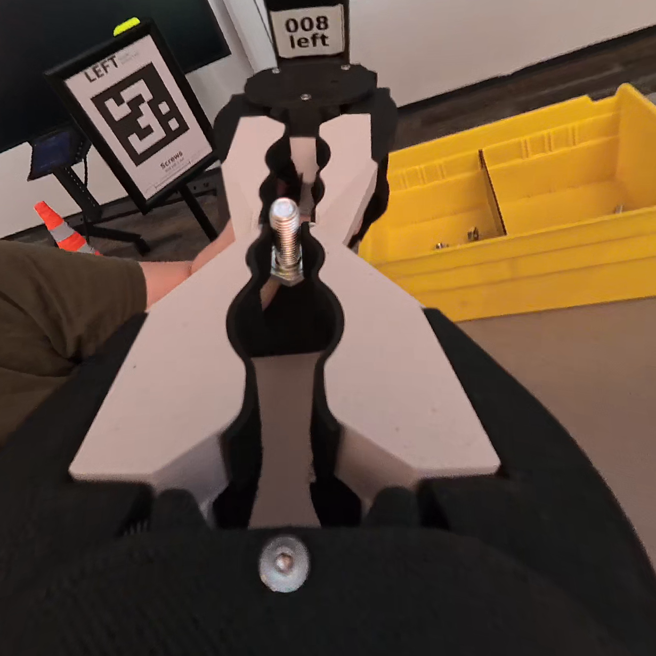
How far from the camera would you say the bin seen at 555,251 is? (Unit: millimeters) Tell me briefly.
The bin seen at 555,251 sits 353 millimeters from the camera.
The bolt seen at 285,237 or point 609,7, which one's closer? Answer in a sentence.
Between point 609,7 and the bolt seen at 285,237, the one closer to the camera is the bolt seen at 285,237.
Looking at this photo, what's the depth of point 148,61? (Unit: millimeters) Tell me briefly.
The distance from the camera to point 148,61 is 755 millimeters.
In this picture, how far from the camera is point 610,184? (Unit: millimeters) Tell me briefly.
Point 610,184 is at a depth of 494 millimeters.
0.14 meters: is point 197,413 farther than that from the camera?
no
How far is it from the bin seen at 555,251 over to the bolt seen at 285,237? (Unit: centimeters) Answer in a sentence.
The Euclidean distance from the bin seen at 555,251 to the bolt seen at 285,237 measures 29.3 centimeters.
